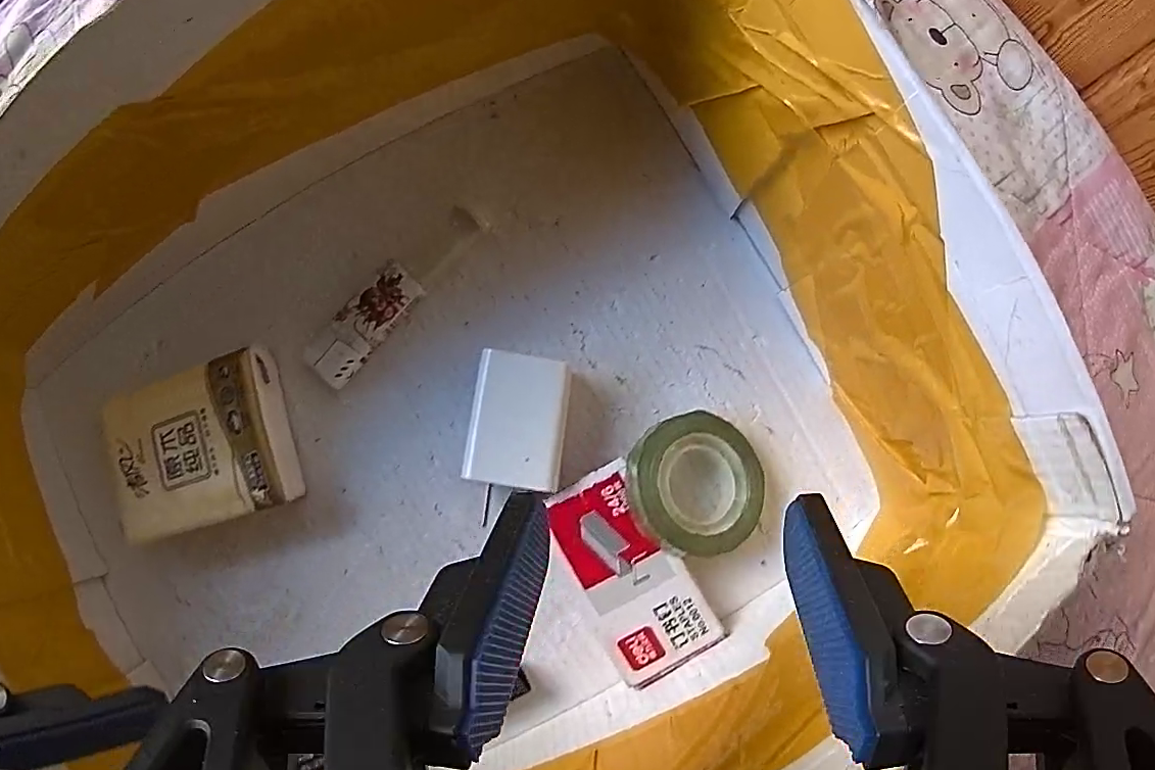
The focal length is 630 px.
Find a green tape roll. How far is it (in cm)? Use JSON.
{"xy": [695, 481], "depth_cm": 20.0}
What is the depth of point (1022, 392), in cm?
13.3
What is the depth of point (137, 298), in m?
0.182
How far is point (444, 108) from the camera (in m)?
0.215
